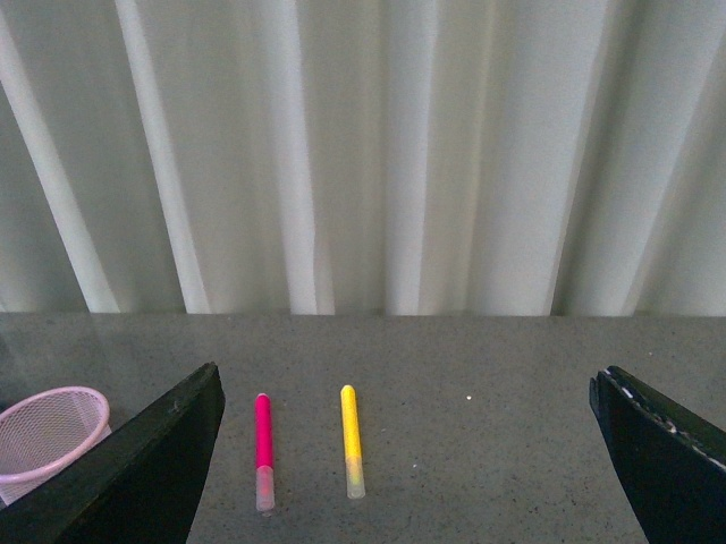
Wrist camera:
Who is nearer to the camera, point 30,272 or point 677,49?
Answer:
point 677,49
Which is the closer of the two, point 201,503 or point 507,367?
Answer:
point 201,503
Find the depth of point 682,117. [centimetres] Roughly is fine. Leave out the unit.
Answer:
50
